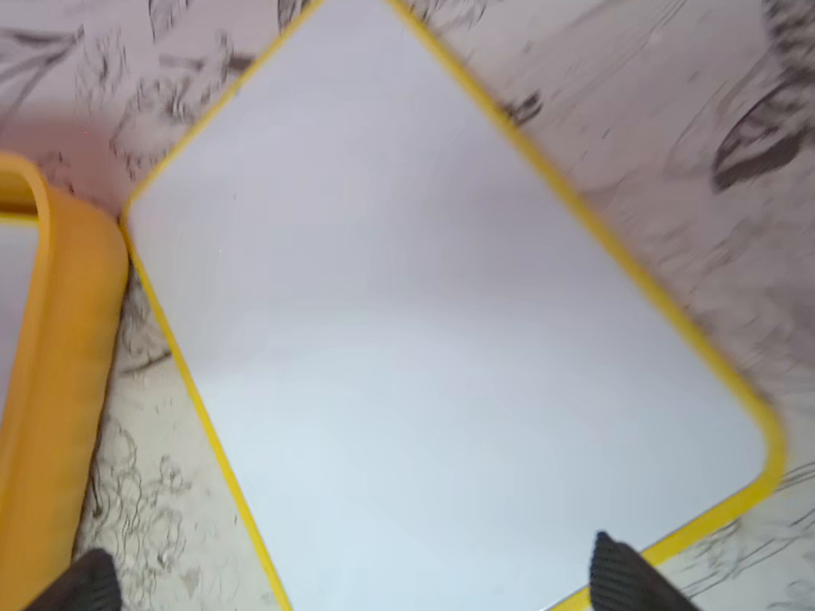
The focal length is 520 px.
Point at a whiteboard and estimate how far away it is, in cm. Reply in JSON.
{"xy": [462, 402], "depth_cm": 23.1}
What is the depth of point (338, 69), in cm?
29.0
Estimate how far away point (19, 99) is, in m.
0.416
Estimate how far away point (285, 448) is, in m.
0.263
